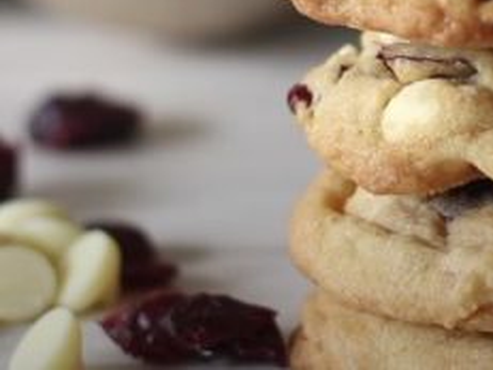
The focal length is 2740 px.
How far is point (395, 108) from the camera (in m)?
0.34
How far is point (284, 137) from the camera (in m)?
0.45
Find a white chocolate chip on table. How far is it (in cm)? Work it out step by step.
Position in the image: (90, 272)
Edge pixels: (77, 311), (103, 232)
Span in the image = √((103 - 77)² + (311 - 232)²) = 83 px
Physical span ≈ 1.2 cm
Distance from the camera = focal length × physical span / span in the image = 2740 × 1.2 / 83 = 39.6 cm
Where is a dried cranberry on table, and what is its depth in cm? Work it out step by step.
Position in the image: (84, 122)
Edge pixels: (30, 122), (141, 118)
Span in the image = √((141 - 30)² + (122 - 118)²) = 111 px
Physical span ≈ 1.8 cm
Distance from the camera = focal length × physical span / span in the image = 2740 × 1.8 / 111 = 44.4 cm
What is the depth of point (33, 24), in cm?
52.2
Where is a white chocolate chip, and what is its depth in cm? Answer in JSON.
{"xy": [438, 112], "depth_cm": 33.2}
